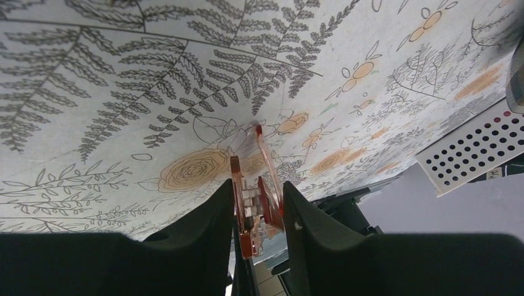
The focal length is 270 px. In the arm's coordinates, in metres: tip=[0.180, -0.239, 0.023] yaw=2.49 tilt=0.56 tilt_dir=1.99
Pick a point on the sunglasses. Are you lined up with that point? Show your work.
Sunglasses: pixel (244, 216)
Going straight down, the gripper lands at: (259, 184)
Gap right in the picture ≈ -0.015 m
Gap up in the picture ≈ 0.007 m (as if seen from straight overhead; perspective puts the point's pixel below the landing spot)
Picture right, in the arm's axes = (cos(yaw), sin(yaw)) = (cos(2.49), sin(2.49)) = (-0.795, 0.606)
Picture up, in the arm's axes = (-sin(yaw), cos(yaw)) = (-0.606, -0.795)
Move = gap right × picture right + gap up × picture up = -0.015 × (-0.795, 0.606) + 0.007 × (-0.606, -0.795) = (0.008, -0.015) m
New position = tip + move = (0.180, -0.239) + (0.008, -0.015) = (0.188, -0.254) m
Length of the move = √(0.008² + (-0.015)²) = 0.017 m
Lined up (within 0.02 m)? 0.017 < 0.02, so yes
